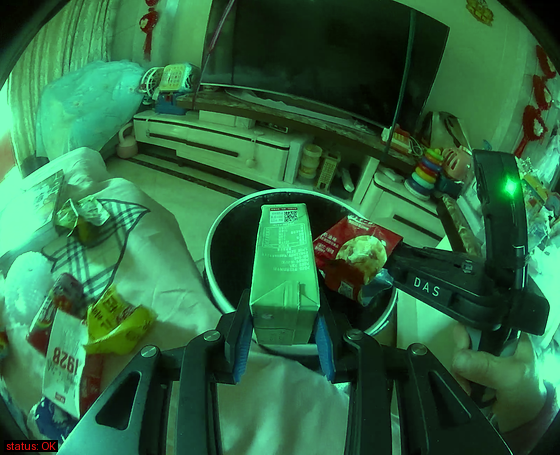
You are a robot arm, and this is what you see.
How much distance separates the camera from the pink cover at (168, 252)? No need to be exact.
21 cm
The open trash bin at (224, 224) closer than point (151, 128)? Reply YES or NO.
YES
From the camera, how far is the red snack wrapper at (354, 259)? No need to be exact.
16 cm
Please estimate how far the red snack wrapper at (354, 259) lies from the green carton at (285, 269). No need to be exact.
7 cm
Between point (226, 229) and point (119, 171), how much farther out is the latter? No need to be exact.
86 cm
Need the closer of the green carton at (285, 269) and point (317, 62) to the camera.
the green carton at (285, 269)
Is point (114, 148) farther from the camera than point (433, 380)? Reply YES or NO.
YES
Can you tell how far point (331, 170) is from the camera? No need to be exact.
100 cm
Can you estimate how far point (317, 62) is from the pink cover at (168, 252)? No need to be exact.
108 cm
